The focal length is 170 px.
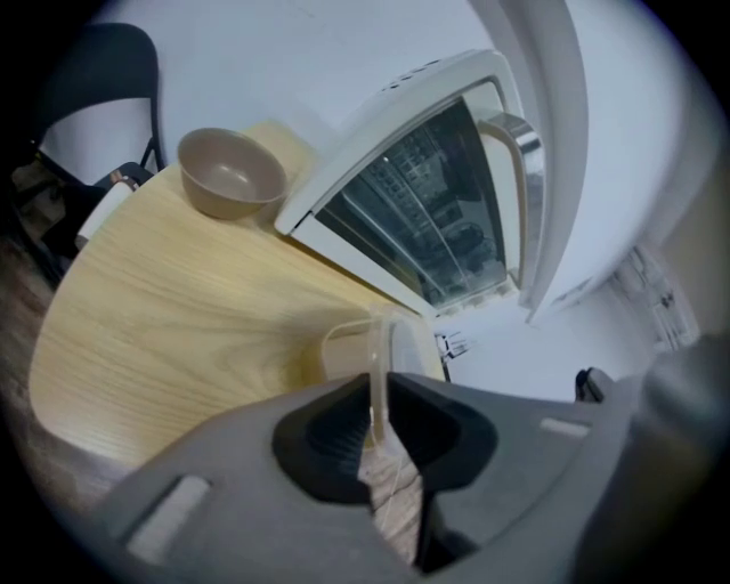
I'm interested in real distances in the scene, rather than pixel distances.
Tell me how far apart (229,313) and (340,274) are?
161mm

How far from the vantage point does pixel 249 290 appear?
148 mm

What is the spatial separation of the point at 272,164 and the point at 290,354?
0.231m

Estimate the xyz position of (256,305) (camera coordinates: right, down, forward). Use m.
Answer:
(-0.110, 0.014, 0.148)

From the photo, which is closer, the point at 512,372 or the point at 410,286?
the point at 410,286

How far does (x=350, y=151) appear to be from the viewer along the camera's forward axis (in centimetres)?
12.8

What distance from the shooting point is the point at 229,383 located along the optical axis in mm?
104

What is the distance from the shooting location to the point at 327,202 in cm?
16.6

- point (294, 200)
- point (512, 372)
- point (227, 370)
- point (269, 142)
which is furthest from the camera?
point (512, 372)

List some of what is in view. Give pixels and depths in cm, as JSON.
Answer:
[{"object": "tan bowl", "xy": [235, 171], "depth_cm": 16.5}]

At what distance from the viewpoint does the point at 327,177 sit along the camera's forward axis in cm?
14.3

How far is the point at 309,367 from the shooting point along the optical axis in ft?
0.493

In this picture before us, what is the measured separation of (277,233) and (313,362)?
16.2 centimetres

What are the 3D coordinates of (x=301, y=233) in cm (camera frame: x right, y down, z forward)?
(-7.9, -6.6, 18.5)

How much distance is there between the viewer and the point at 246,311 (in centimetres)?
13.8

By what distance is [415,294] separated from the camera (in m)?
0.340

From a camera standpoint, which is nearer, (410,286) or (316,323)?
(316,323)

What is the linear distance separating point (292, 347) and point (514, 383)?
3185 millimetres
